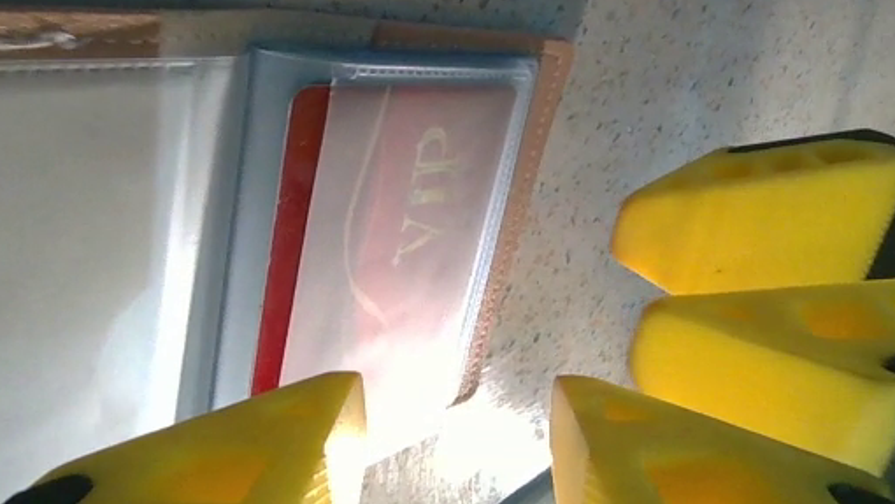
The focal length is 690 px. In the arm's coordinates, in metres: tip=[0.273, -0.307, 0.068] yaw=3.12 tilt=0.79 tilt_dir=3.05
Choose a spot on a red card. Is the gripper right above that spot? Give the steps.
Red card: at (413, 239)
Where the gripper would land: (291, 272)
Gap right in the image: about 0.028 m
Gap up in the image: about -0.007 m (measured in the arm's xy plane; from this camera angle, the point appears above the landing spot)
Image right, in the arm's axes = (cos(yaw), sin(yaw)) = (cos(3.12), sin(3.12)) = (-1.000, 0.022)
Image up, in the arm's axes = (-sin(yaw), cos(yaw)) = (-0.022, -1.000)
Move = gap right * image right + gap up * image up = 0.028 * (-1.000, 0.022) + (-0.007) * (-0.022, -1.000) = (-0.028, 0.008) m
Target = tip + move = (0.273, -0.307) + (-0.028, 0.008) = (0.245, -0.299) m
Length of the move = sqrt((-0.028)^2 + 0.008^2) = 0.029 m
Lined up (within 0.02 m)? 0.029 >= 0.02, so no
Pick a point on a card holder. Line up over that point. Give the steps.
Card holder: at (525, 178)
Where the gripper would land: (291, 272)
Gap right in the image: about 0.069 m
Gap up in the image: about -0.014 m (measured in the arm's xy plane; from this camera angle, the point appears above the landing spot)
Image right, in the arm's axes = (cos(yaw), sin(yaw)) = (cos(3.12), sin(3.12)) = (-1.000, 0.022)
Image up, in the arm's axes = (-sin(yaw), cos(yaw)) = (-0.022, -1.000)
Move = gap right * image right + gap up * image up = 0.069 * (-1.000, 0.022) + (-0.014) * (-0.022, -1.000) = (-0.069, 0.016) m
Target = tip + move = (0.273, -0.307) + (-0.069, 0.016) = (0.204, -0.291) m
Length of the move = sqrt((-0.069)^2 + 0.016^2) = 0.071 m
Lined up to begin with (within 0.02 m)? 0.071 >= 0.02, so no
